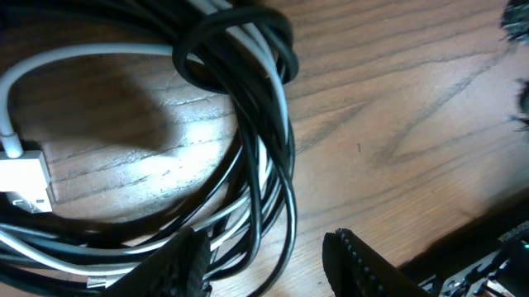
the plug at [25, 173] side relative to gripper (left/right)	Left.
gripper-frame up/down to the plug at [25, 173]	Up 2 cm.
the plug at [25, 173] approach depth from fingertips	1 cm.
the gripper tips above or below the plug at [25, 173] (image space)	Below.
